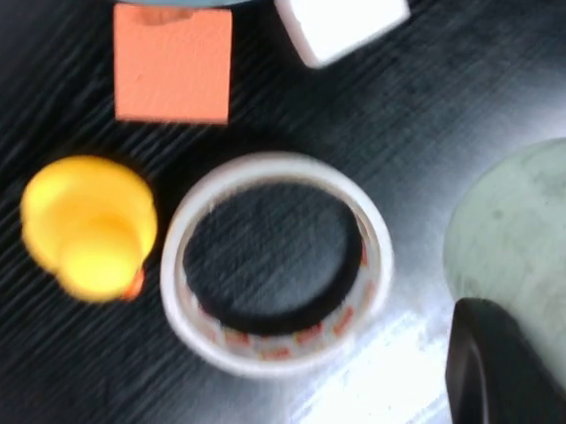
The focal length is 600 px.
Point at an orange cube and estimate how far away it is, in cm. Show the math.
Location: (172, 62)
Edges: (113, 62), (230, 66)
Span in the image = sqrt((230 - 113)^2 + (66 - 62)^2) = 117 px
Actual span ≈ 4.2 cm
Distance from the camera = focal length * actual span / span in the image = 600 * 4.2 / 117 = 21.5 cm
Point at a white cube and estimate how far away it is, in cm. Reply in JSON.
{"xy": [344, 3], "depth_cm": 22.7}
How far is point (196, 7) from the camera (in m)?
0.220
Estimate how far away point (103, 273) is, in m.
0.210
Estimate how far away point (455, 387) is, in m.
0.112
